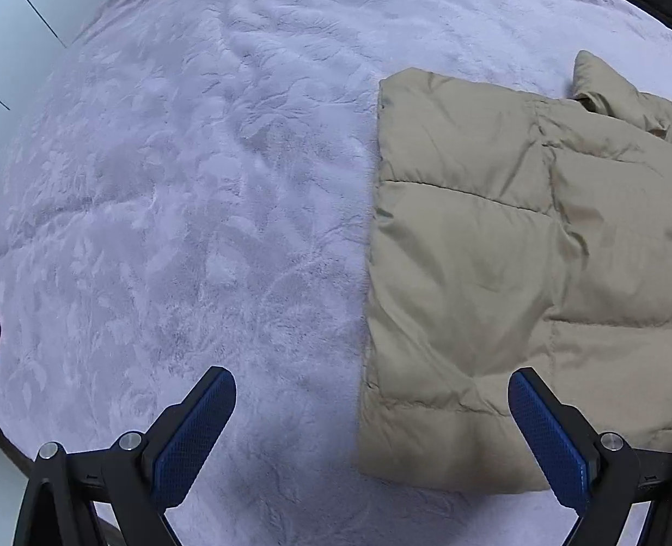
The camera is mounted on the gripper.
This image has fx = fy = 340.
* **Euclidean distance the surface at (281,232) to the purple blanket at pixel (203,185):** 8.9 centimetres
* **the purple blanket at pixel (203,185) distance from lens:** 26.5 centimetres
* **the surface at (281,232) depth estimate:** 24.3 centimetres
* **depth margin the surface at (240,200) over the surface at (385,234):** 7.8 centimetres
* **the surface at (374,42) depth beyond the surface at (500,293):** 11.9 centimetres
* **the surface at (240,200) distance from the surface at (374,42):** 21.3 centimetres
